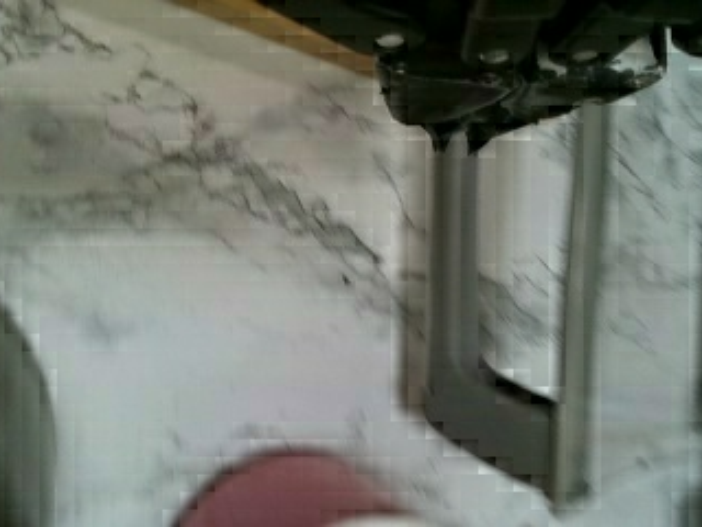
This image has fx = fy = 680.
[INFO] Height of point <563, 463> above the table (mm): 81
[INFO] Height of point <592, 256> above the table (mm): 79
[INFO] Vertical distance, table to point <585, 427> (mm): 81
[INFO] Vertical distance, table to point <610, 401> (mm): 0
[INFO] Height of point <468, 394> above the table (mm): 49
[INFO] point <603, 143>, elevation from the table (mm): 79
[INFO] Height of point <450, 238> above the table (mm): 37
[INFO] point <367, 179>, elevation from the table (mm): 0
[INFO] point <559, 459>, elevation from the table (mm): 81
